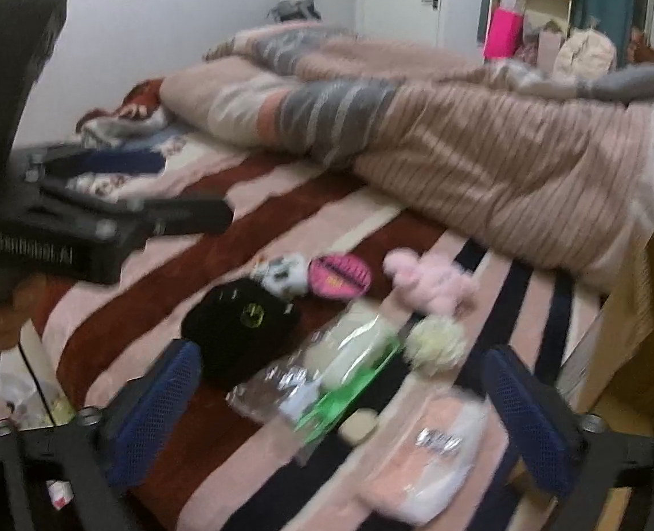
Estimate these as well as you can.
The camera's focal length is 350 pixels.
The distance between the lens and the point at (487, 27) is 2057 mm.
The distance between the lens and the point at (472, 35) is 2352 mm.
The distance between the lens and the point at (197, 477) is 215 mm.
The distance between the lens and the point at (175, 19) is 1693 mm.
The distance between the lens and the point at (592, 187) is 335 mm.
